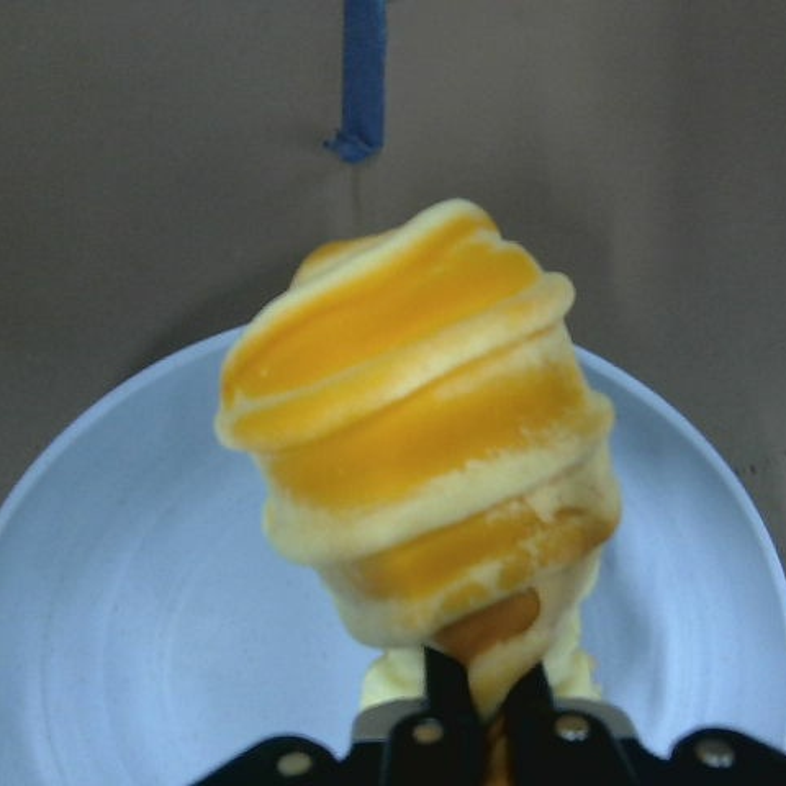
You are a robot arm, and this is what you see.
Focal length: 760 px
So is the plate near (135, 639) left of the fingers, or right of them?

left

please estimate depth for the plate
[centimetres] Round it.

around 19 cm

